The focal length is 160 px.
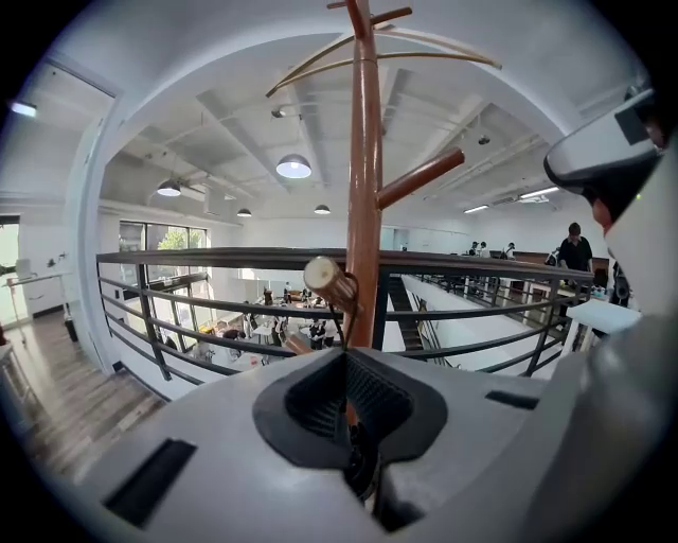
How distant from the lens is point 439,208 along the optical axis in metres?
5.851

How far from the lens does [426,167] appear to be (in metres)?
0.112

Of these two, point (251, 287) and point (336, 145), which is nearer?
point (336, 145)

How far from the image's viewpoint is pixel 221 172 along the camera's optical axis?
164.17 inches

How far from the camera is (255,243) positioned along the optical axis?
665.7 cm

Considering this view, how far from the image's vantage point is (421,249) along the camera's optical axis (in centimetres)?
626.0

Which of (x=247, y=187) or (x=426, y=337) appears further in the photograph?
(x=247, y=187)

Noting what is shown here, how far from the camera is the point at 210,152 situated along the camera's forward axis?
3.007 metres

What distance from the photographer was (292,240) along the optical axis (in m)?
6.703

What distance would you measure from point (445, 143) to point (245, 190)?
6.941 m

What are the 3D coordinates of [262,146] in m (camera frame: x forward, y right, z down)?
(3.463, -2.149, -3.355)

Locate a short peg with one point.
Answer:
[331, 285]

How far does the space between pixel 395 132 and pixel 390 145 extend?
579 millimetres

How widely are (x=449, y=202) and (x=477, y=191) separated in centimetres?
123.5

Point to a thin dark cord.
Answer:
(341, 319)

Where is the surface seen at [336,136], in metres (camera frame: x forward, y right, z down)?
(3.387, -0.128, -3.415)

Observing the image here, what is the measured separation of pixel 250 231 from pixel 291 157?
5674mm

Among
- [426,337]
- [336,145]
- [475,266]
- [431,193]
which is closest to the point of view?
[475,266]

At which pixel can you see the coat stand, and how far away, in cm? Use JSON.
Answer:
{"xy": [362, 213], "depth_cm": 13.5}

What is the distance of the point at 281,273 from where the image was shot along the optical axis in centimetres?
685.0
